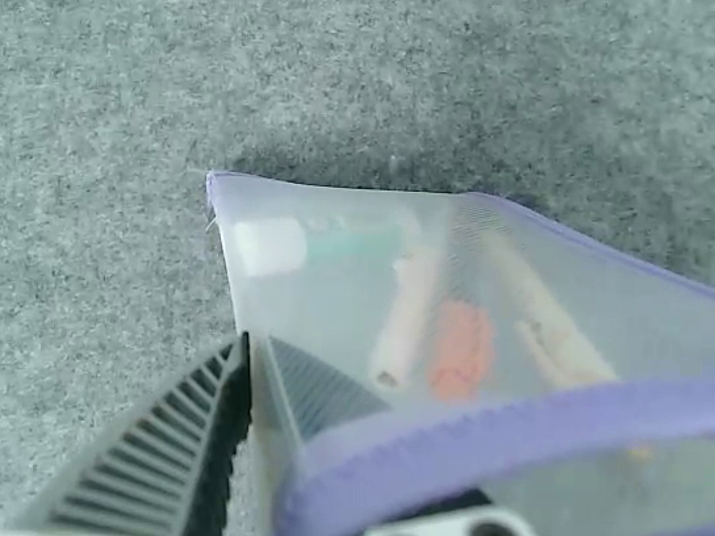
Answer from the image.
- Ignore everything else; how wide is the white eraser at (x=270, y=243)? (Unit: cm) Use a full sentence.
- Measured across, the white eraser at (x=270, y=243) comes to 2.9 cm.
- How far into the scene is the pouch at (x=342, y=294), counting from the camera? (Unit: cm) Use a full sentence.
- Seen from the camera, the pouch at (x=342, y=294) lies at a depth of 25.2 cm.
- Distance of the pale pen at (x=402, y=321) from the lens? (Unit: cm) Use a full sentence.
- From where the picture was taken, the pale pen at (x=402, y=321) is about 24.8 cm away.
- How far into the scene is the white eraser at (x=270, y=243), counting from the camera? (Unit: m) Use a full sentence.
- Relative to the camera, the white eraser at (x=270, y=243) sits at a depth of 0.254 m.
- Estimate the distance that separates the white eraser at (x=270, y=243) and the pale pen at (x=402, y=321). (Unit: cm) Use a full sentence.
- From the white eraser at (x=270, y=243) to the pale pen at (x=402, y=321) it is 6.5 cm.
